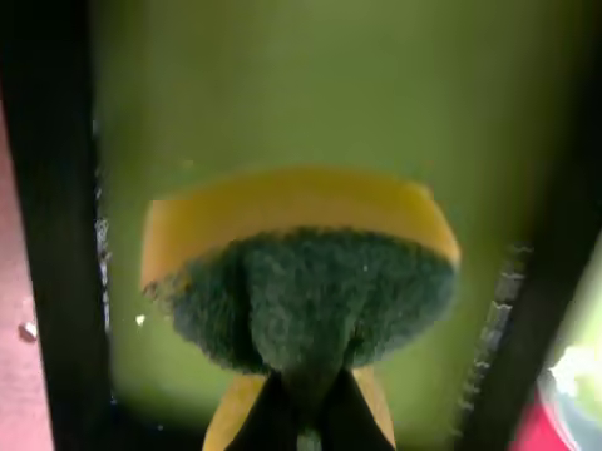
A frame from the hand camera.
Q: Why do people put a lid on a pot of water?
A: A lid traps heat, so the water boils faster.
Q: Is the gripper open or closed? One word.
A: Closed
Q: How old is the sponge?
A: The photo can't show how old the sponge is.
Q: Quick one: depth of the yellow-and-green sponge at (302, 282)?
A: approximately 7.6 cm
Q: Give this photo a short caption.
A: Sponge pinched above a green surface
